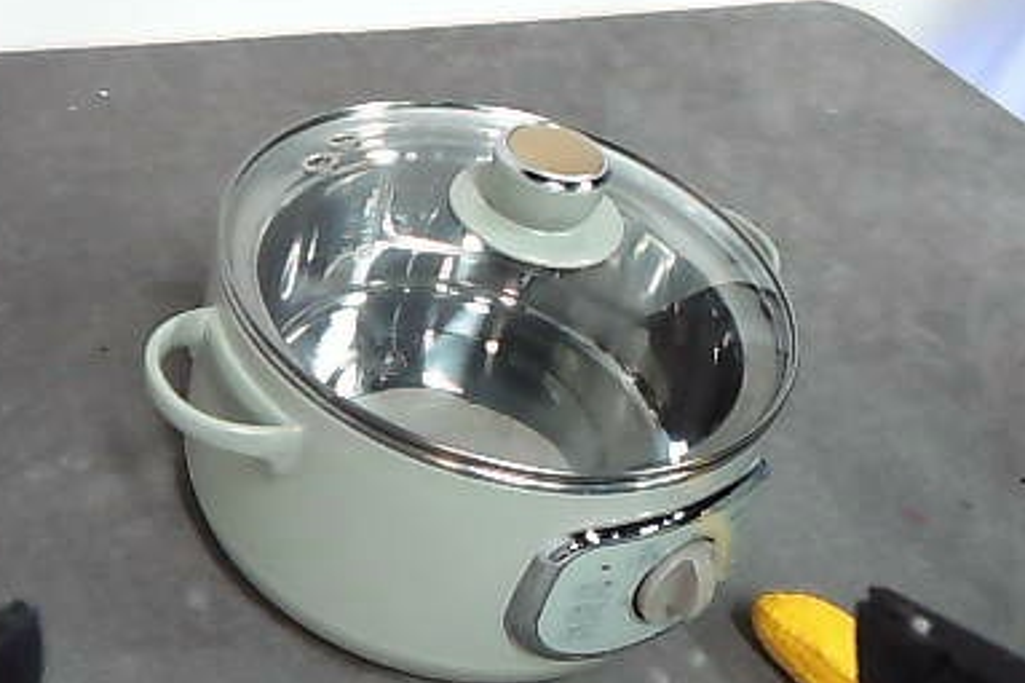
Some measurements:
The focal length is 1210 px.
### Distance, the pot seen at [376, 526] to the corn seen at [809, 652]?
Around 216 millimeters

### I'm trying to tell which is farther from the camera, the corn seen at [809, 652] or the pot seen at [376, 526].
The corn

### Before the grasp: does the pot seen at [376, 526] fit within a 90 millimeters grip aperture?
No

